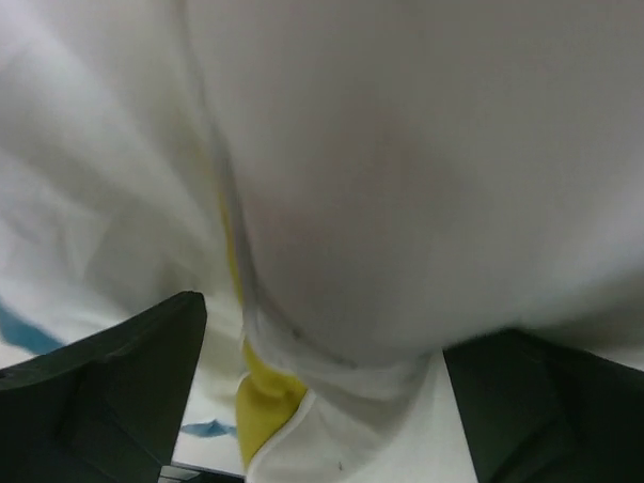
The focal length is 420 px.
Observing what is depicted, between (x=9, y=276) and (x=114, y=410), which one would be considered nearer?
(x=114, y=410)

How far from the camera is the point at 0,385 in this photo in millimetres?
64

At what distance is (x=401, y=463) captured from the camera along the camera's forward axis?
0.153 metres

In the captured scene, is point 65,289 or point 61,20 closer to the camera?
point 61,20

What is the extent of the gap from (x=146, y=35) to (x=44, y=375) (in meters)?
0.071

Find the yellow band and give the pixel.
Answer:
(262, 406)

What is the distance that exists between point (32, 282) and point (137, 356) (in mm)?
79

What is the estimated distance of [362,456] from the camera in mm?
147

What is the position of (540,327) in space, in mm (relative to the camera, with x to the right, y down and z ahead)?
(57, 22, 109)

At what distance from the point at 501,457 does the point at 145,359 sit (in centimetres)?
8.6

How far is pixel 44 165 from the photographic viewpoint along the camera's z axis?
0.116 metres

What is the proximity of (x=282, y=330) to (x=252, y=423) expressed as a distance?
44mm

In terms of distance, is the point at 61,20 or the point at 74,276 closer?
the point at 61,20

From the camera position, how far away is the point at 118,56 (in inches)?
3.66

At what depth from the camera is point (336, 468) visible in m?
0.152

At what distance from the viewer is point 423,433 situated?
0.143m

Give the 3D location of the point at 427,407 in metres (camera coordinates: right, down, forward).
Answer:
(0.034, 0.054, 0.135)

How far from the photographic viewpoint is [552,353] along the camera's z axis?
0.284ft
